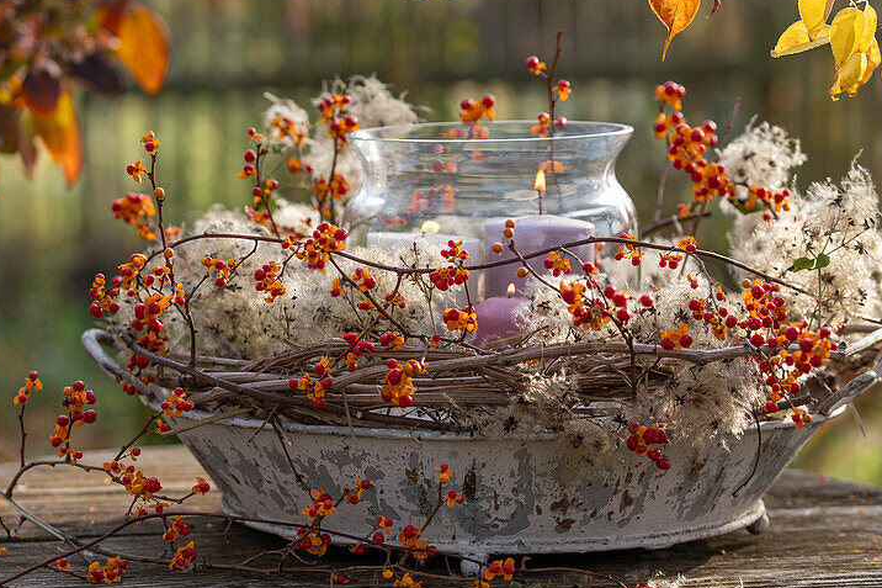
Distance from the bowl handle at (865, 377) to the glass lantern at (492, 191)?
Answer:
about 254 millimetres
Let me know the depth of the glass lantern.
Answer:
about 1201 millimetres
